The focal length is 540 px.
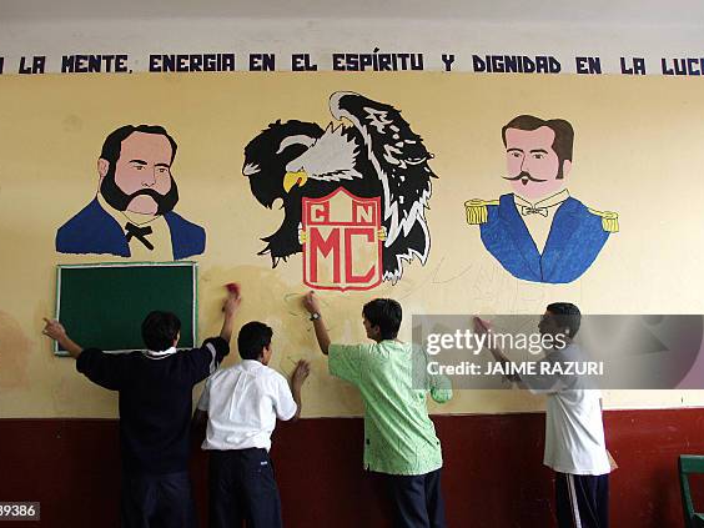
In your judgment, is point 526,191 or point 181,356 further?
point 526,191

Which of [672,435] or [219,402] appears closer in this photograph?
[219,402]

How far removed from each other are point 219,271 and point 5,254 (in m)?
1.17

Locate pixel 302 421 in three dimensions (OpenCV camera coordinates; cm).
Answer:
(-26, 83, 285)

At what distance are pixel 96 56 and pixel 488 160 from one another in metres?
2.33

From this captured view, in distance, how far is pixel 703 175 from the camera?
3.18m

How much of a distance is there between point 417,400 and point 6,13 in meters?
3.11

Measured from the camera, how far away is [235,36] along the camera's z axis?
10.2 ft

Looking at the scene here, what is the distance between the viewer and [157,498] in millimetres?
2340

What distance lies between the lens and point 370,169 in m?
3.04

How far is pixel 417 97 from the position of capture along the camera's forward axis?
10.2 ft

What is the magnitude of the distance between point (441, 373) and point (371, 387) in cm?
56

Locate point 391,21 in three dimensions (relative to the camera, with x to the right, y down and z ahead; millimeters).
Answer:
(231, -1429, 3186)

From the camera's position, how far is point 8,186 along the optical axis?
2946 millimetres

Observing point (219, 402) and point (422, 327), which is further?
point (422, 327)

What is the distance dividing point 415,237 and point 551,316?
32.7 inches

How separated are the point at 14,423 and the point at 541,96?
11.2 ft

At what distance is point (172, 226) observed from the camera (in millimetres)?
2932

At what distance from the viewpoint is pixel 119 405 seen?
2.60 metres

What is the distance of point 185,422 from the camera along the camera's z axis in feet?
7.89

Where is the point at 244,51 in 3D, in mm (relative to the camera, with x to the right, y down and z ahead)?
(-624, -1225, 3104)
